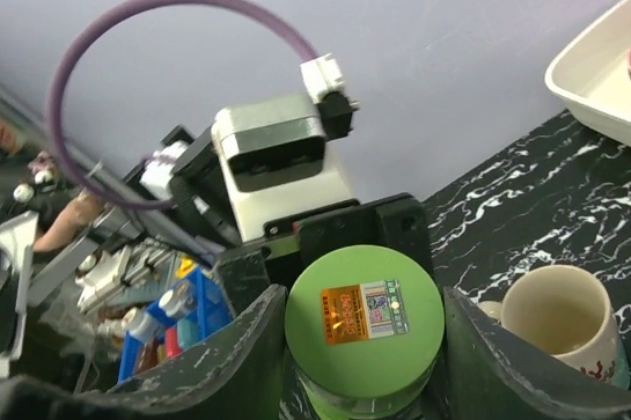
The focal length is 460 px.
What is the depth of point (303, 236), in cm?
21.1
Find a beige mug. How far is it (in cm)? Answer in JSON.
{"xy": [556, 307], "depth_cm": 45.0}
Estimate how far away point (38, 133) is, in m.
0.559
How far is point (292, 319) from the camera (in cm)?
13.6
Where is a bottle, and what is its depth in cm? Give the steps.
Pixel: (177, 301)
Edge pixels: (170, 290), (189, 313)
Apparent span = √((189 − 170)² + (313 − 290)²) = 30 px
Actual span ≈ 4.8 cm
Depth = focal length × actual span / apparent span = 460 × 4.8 / 30 = 73.6 cm
